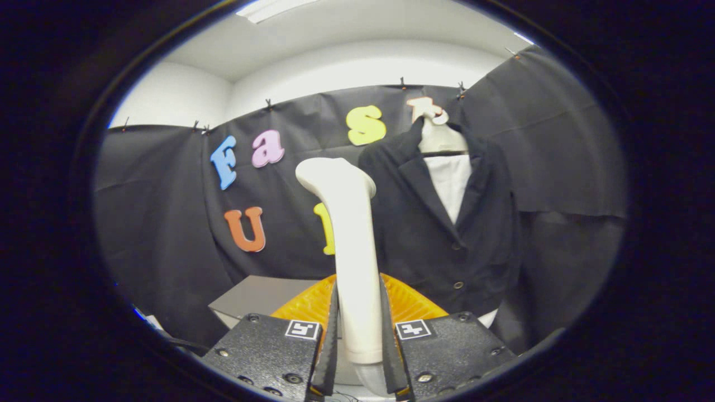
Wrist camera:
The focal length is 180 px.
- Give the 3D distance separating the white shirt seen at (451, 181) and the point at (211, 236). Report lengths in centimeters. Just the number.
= 129
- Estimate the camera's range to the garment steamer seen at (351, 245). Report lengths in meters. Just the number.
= 0.12
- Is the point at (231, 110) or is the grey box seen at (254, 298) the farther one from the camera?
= point at (231, 110)
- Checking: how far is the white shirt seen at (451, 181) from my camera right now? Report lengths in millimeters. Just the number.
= 372
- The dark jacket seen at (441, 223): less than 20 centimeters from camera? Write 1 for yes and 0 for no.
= 0
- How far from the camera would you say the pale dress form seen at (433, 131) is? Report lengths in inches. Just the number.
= 15
